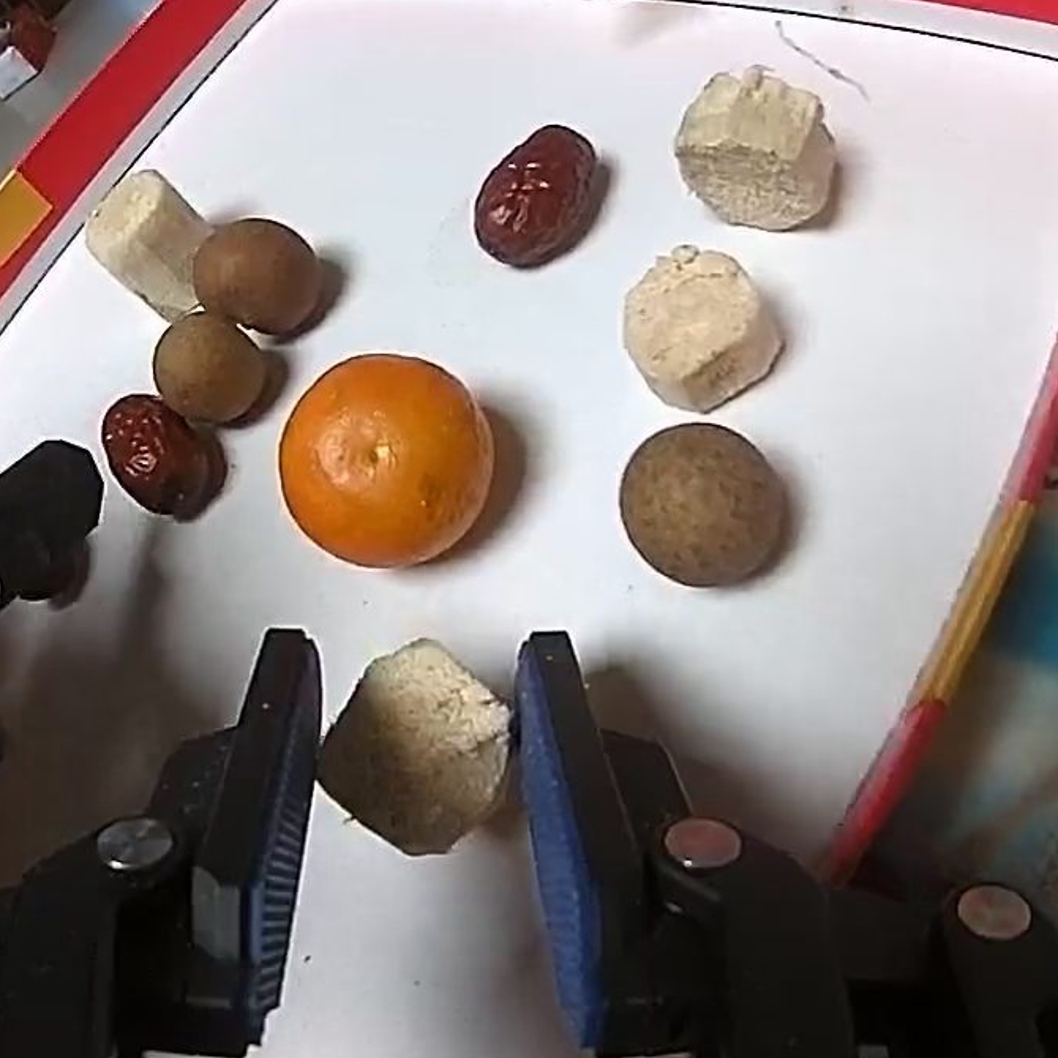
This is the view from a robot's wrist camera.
Q1. Which vertical edge of the picture, left or right, is nearest to the red-rimmed white tray at pixel (343, 68)?
A1. left

Q2. Moving sideways at a steady speed, the red-rimmed white tray at pixel (343, 68) would exit the picture slowest by heading which way, right or left?
A2. right

